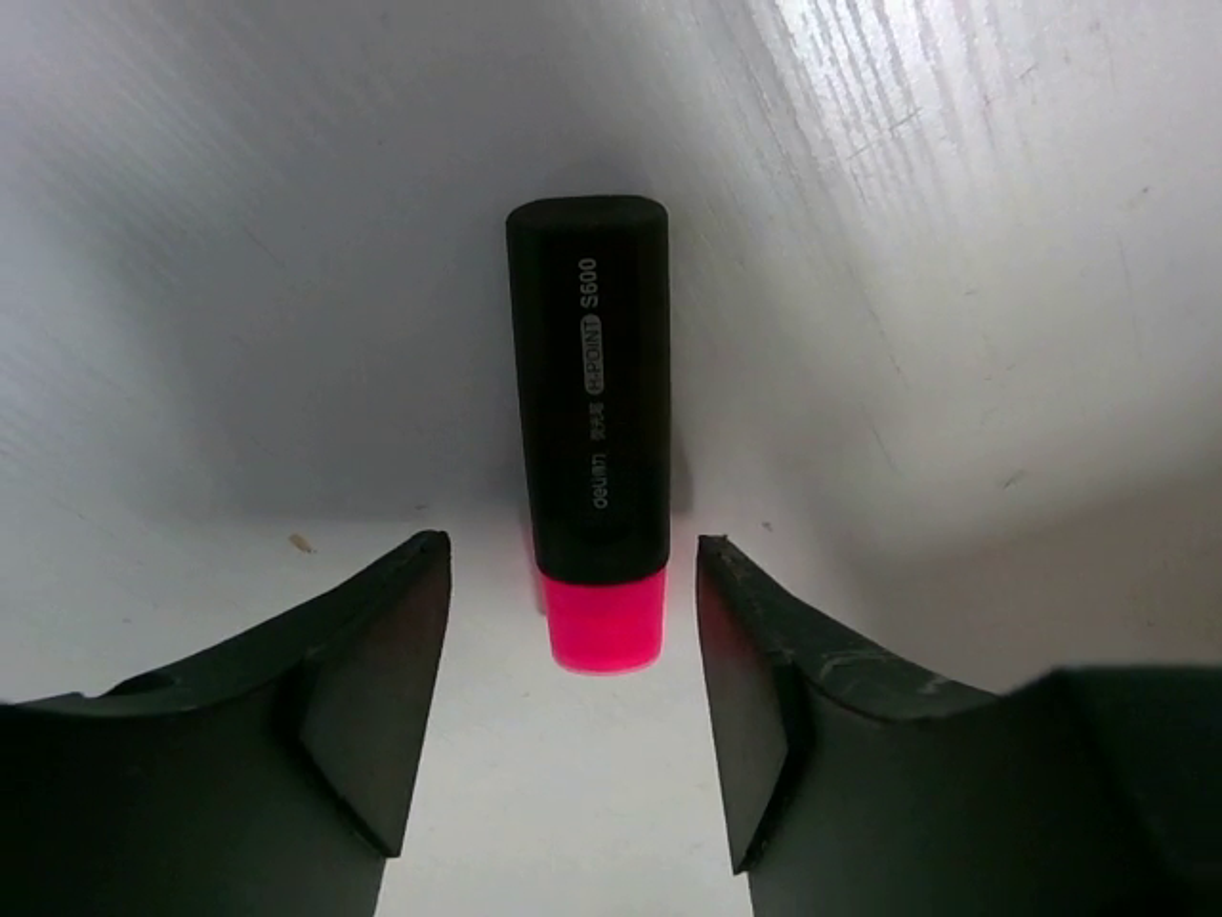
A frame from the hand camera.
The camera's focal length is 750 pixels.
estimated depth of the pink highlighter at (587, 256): 11.0 cm
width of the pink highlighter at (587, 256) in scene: 2.6 cm
